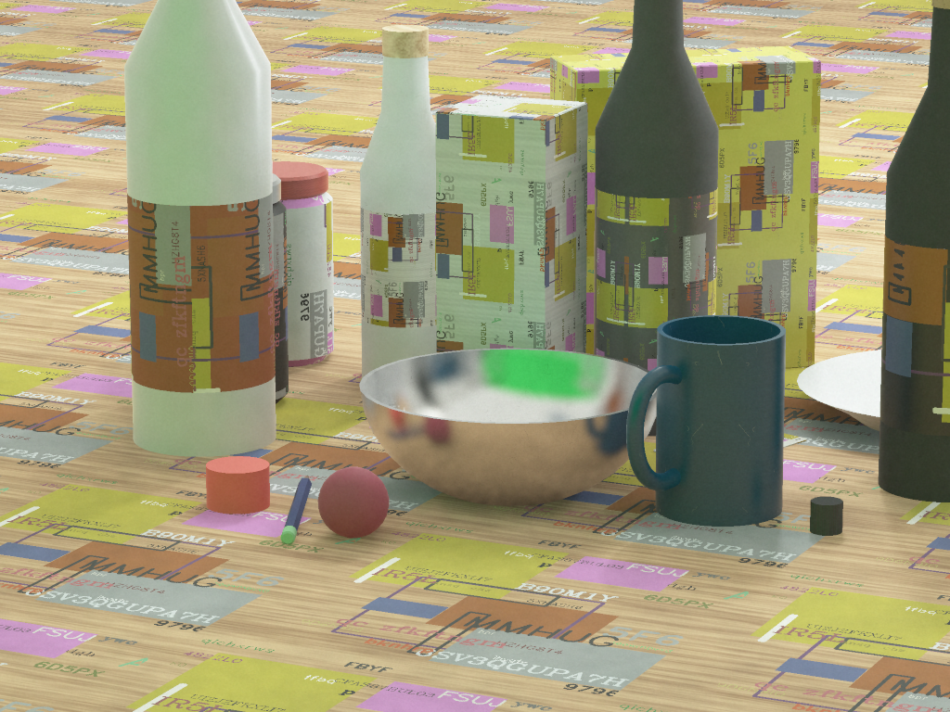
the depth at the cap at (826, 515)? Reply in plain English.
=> Its depth is about 2.02 m.
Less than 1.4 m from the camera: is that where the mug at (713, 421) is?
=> No.
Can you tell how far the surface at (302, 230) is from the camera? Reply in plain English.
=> Estimated at 2.38 m.
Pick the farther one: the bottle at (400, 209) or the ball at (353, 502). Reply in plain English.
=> Probably the bottle.
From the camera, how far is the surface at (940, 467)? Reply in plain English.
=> Maybe 2.09 m.
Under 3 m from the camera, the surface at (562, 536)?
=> Yes.
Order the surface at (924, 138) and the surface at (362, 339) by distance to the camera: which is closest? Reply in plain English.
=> The surface at (924, 138) is closest.
